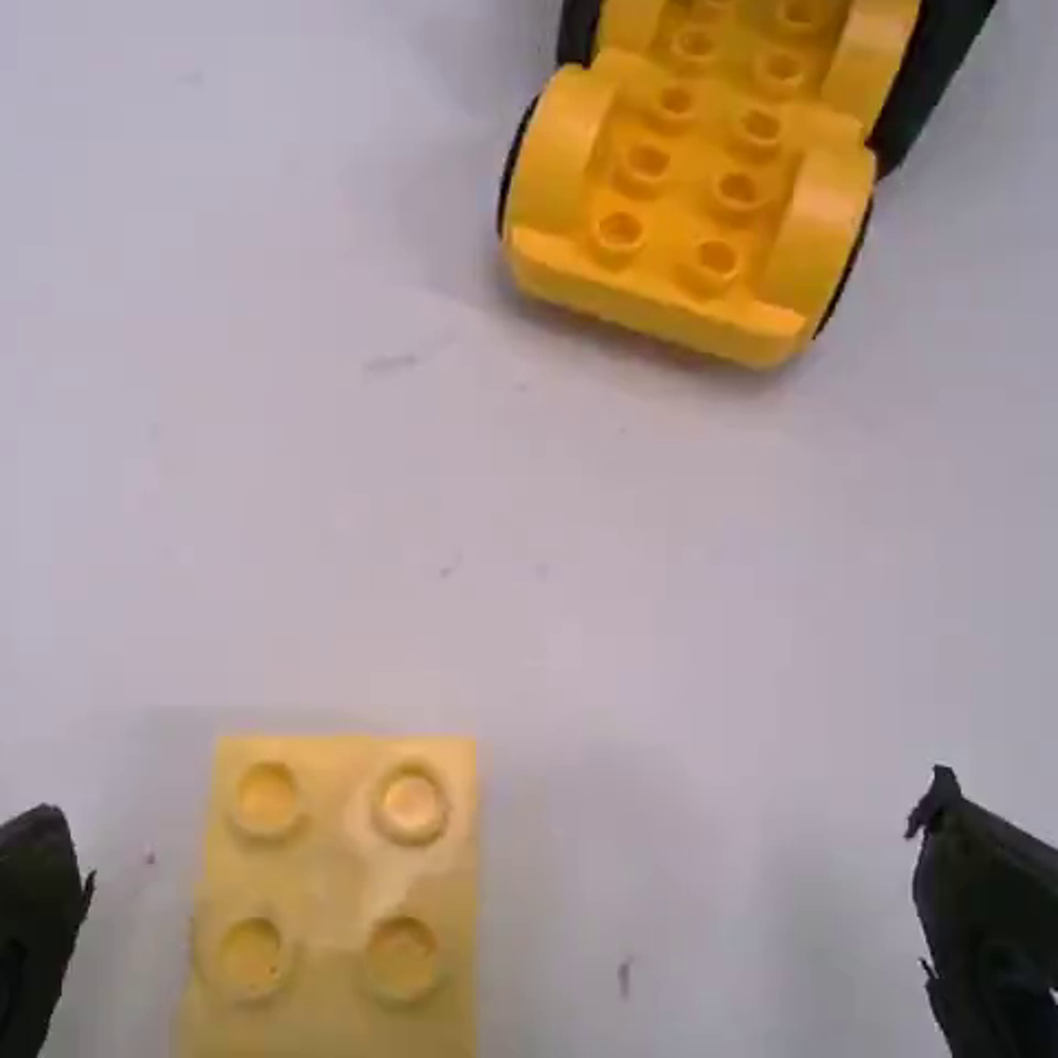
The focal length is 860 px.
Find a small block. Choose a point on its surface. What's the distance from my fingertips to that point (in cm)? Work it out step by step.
Where the fingertips would meet: at (499, 850), depth: about 9.5 cm
Small block: at (331, 880), depth: about 9.7 cm
Forward = object depth - fingertip depth = 9.7 - 9.5 = 0.2 cm
Right of the fingertips: about -1.9 cm
Down from the fingertips: about 0.4 cm
Total distance = sqrt(forward^2 + right^2 + down^2) = sqrt(0.2^2 + (-1.9)^2 + 0.4^2) = 2.0 cm
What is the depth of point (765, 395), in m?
0.156
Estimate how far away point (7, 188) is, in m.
0.170
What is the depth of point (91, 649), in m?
0.129
